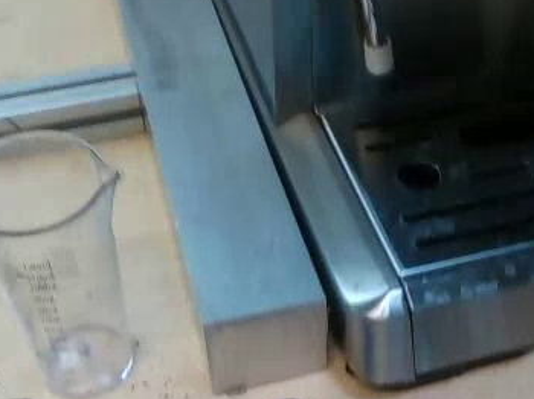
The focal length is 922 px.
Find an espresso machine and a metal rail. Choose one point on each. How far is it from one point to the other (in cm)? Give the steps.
Espresso machine: at (530, 174), depth ≈ 40.8 cm
Metal rail: at (201, 128), depth ≈ 44.0 cm
Difference across the image ≈ 15.0 cm
Depth difference = 44.0 - 40.8 = 3.2 cm
Total distance = √(difference across the image² + depth difference²) = √(15.0² + 3.2²) = 15.3 cm
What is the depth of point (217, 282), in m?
0.373
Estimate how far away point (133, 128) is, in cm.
51.0
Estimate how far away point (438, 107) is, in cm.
44.1
